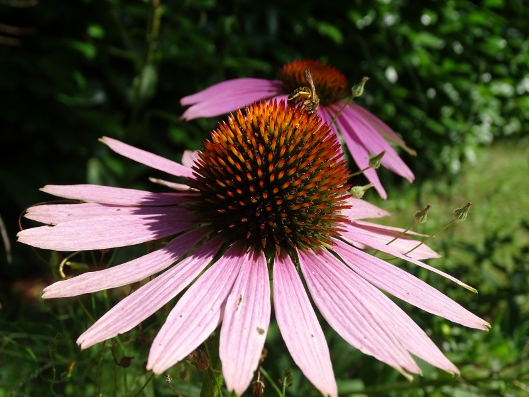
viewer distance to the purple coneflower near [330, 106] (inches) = 9.4
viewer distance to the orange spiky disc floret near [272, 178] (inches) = 7.5
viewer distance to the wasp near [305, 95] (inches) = 7.8
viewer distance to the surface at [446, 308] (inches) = 6.8
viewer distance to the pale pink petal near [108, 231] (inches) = 7.4
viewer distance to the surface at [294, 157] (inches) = 7.6
